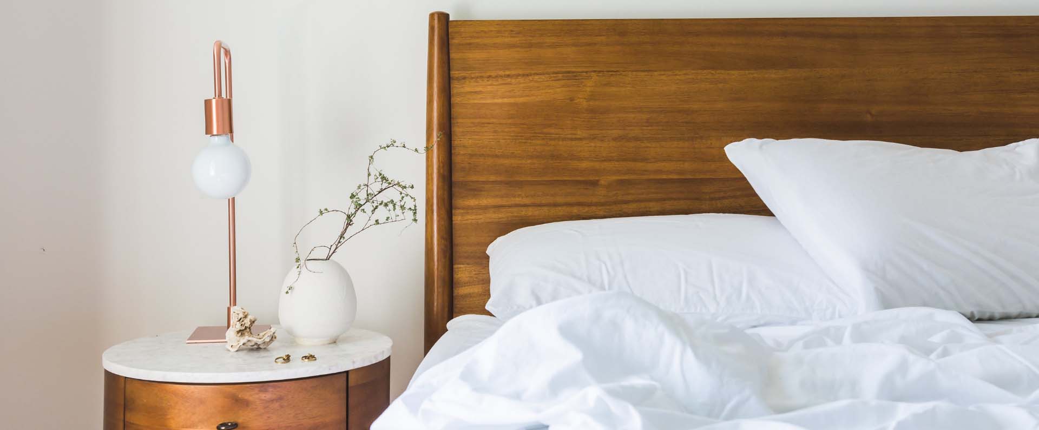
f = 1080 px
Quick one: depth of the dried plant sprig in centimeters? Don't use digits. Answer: one hundred ninety centimetres
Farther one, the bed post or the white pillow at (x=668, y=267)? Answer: the bed post
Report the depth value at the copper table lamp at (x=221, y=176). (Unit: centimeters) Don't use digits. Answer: one hundred sixty-two centimetres
